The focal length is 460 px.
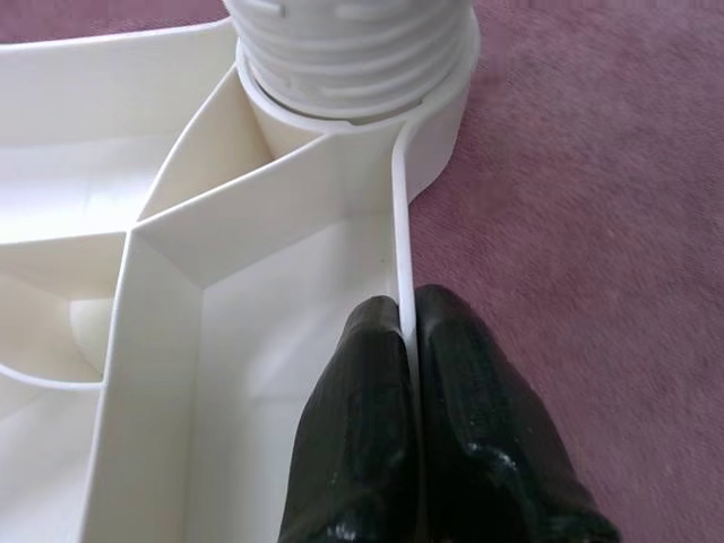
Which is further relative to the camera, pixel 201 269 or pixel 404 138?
pixel 201 269

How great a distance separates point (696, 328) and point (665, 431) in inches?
1.25

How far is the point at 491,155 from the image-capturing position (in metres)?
0.163

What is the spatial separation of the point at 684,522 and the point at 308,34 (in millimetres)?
147

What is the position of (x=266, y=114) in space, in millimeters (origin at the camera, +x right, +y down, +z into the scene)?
(-28, -45, 131)

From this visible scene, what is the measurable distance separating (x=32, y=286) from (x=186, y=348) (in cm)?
5.9

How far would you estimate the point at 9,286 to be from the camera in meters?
0.149

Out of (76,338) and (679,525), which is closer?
(679,525)

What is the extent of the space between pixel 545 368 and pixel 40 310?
166mm

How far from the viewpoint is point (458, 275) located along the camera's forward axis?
0.147 metres

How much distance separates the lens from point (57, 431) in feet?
0.499

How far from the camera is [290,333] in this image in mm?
149

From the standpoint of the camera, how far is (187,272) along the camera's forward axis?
5.95 inches

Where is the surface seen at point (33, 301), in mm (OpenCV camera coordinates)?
(-112, 11, 155)

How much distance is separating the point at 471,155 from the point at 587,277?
58 millimetres

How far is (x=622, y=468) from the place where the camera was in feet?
0.394

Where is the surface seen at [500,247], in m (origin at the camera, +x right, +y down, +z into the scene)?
(0.044, -0.007, 0.149)

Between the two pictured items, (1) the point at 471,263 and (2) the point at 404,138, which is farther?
(1) the point at 471,263

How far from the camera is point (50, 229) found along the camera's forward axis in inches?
7.27

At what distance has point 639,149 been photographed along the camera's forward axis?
156mm

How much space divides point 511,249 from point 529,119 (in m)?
0.053
